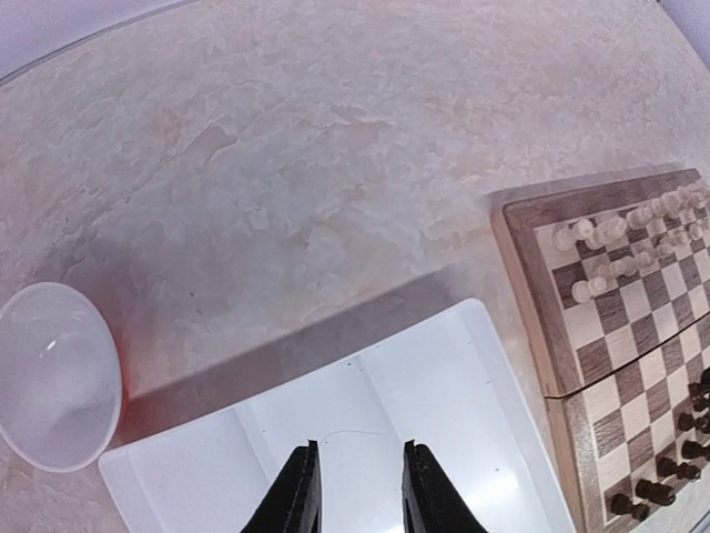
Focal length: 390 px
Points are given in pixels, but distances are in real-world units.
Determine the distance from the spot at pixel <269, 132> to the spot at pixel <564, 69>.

That's roughly 0.318 m.

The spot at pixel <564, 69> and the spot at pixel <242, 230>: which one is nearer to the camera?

The spot at pixel <242, 230> is closer to the camera.

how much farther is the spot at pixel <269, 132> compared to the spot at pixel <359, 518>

It's 0.064 m farther away.

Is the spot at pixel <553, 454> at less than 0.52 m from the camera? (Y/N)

Y

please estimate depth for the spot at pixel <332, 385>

Its depth is about 0.249 m.

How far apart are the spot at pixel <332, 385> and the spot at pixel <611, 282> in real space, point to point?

The distance is about 0.225 m.

